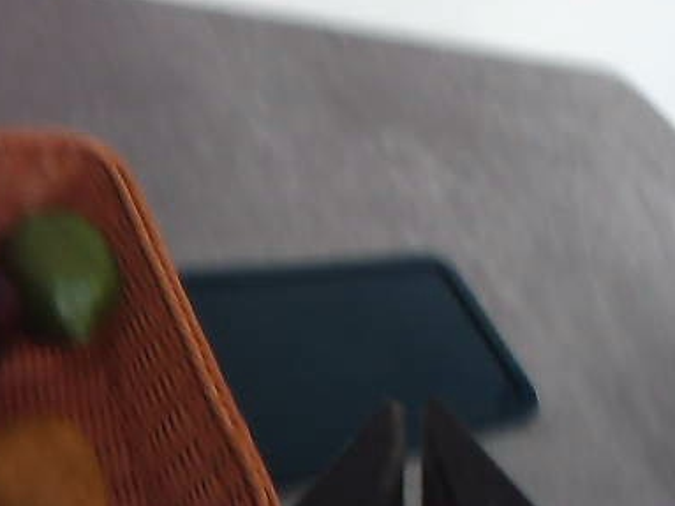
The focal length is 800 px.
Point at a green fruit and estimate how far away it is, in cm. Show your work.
Pixel: (60, 265)
Edge pixels: (41, 214), (89, 337)
Apparent size = √((89 - 41)² + (337 - 214)²) = 132 px
True size ≈ 7.2 cm
Distance from the camera = focal length × true size / apparent size = 800 × 7.2 / 132 = 43.6 cm
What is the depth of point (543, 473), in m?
0.551
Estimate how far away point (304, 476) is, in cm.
45.6
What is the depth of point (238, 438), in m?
0.379
